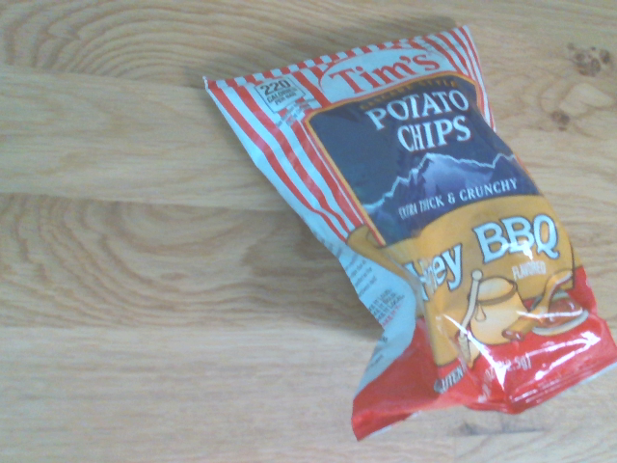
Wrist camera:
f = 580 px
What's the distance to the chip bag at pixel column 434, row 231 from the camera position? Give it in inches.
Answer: 8.5 in
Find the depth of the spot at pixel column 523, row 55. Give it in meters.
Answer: 0.296 m
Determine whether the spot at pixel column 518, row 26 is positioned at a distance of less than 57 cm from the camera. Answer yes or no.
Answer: yes
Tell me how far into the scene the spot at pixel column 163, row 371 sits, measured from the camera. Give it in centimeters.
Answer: 23.1 cm
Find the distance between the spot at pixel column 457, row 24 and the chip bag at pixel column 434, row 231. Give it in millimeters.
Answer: 125 mm
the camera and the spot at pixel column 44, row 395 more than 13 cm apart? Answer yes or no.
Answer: yes
